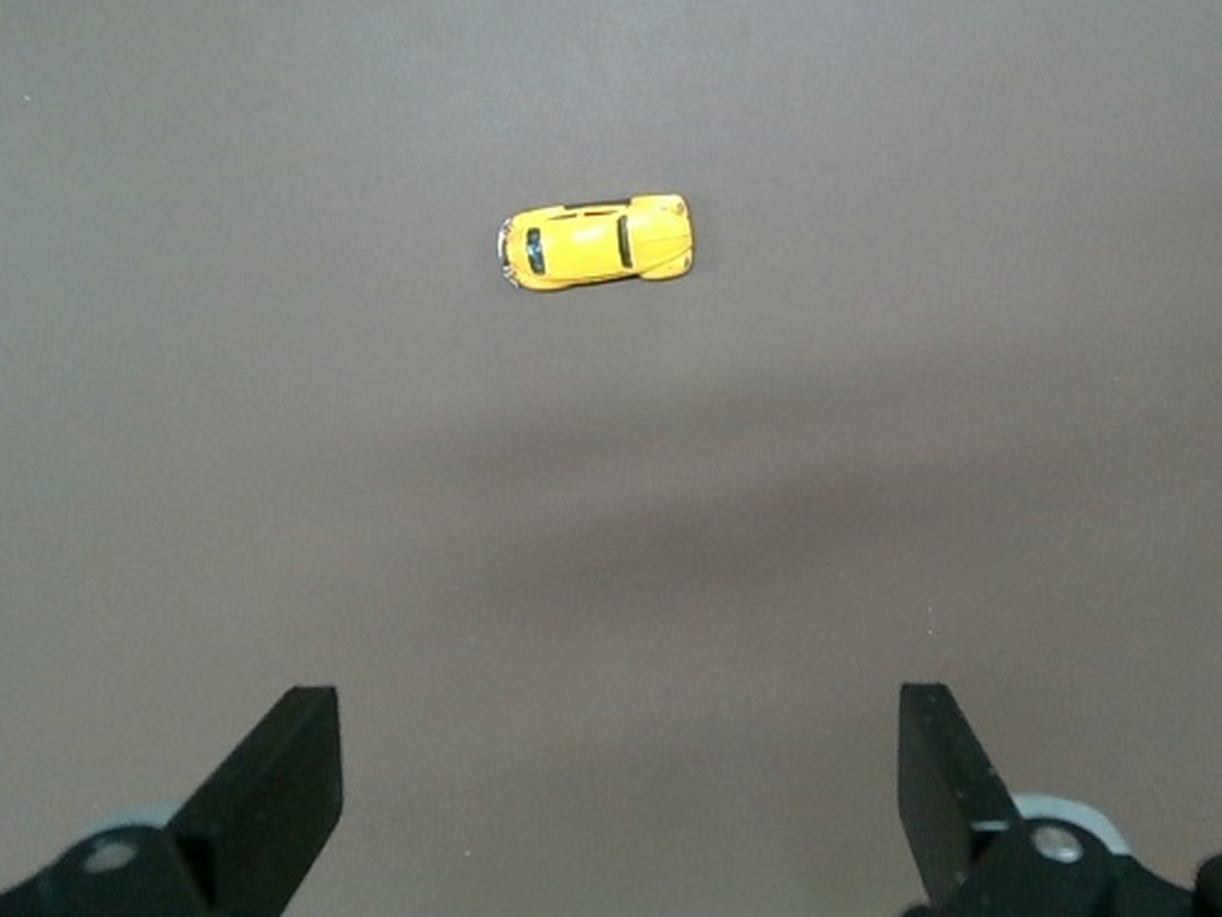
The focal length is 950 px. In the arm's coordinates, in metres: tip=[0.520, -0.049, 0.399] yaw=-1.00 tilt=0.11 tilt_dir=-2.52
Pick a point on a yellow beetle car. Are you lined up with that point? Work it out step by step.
Yellow beetle car: at (563, 245)
Where the gripper would land: (660, 313)
Gap right in the image ≈ -0.052 m
Gap up in the image ≈ 0.044 m
Image right, in the arm's axes = (cos(yaw), sin(yaw)) = (cos(-1.00), sin(-1.00)) = (0.540, -0.841)
Image up, in the arm's axes = (-sin(yaw), cos(yaw)) = (0.841, 0.540)
Move = gap right × image right + gap up × image up = -0.052 × (0.540, -0.841) + 0.044 × (0.841, 0.540) = (0.009, 0.067) m
New position = tip + move = (0.520, -0.049) + (0.009, 0.067) = (0.529, 0.018) m
Distance to move = √(0.009² + 0.067²) = 0.068 m
Lined up (within 0.02 m)? 0.068 ≥ 0.02, so no
